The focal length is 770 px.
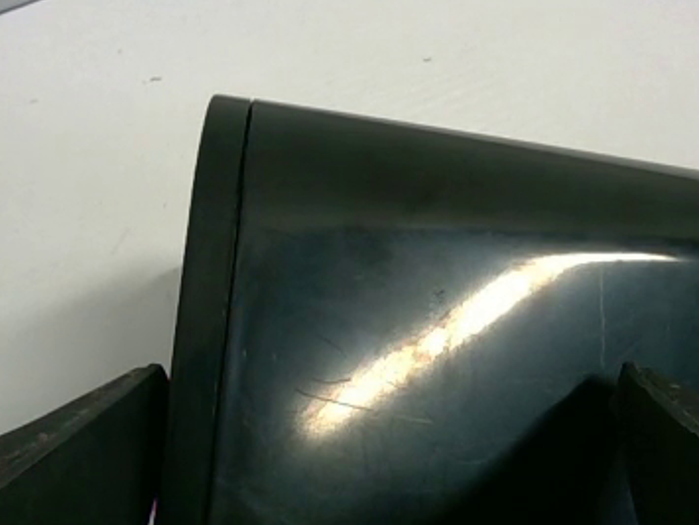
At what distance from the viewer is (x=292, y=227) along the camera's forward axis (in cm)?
14.0

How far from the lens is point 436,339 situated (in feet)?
0.456

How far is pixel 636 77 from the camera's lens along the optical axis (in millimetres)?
363

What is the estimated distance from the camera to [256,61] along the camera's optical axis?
334 millimetres

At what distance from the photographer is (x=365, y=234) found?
0.464 ft

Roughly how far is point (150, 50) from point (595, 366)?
249 millimetres

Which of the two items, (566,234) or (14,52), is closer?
(566,234)

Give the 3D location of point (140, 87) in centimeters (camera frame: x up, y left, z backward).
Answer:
(7.1, 8.4, -32.4)

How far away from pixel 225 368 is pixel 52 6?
0.248 m

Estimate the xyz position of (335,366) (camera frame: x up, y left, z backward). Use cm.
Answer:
(-1.8, 0.2, -13.5)

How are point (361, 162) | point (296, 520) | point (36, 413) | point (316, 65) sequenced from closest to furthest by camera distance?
point (296, 520) → point (361, 162) → point (36, 413) → point (316, 65)

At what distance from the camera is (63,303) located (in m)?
0.302

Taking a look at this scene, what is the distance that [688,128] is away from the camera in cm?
36.2

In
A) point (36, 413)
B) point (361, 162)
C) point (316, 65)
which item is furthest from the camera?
point (316, 65)

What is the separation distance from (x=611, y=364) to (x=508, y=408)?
2.3 centimetres

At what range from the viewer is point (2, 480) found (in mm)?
93

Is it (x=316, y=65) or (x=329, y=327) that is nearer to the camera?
(x=329, y=327)

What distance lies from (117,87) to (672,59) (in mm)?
257

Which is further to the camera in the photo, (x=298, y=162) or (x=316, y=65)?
(x=316, y=65)

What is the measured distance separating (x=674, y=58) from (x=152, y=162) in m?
0.251

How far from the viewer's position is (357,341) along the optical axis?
137 mm

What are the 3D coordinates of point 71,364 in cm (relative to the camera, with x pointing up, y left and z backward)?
(-3.9, 10.3, -29.8)
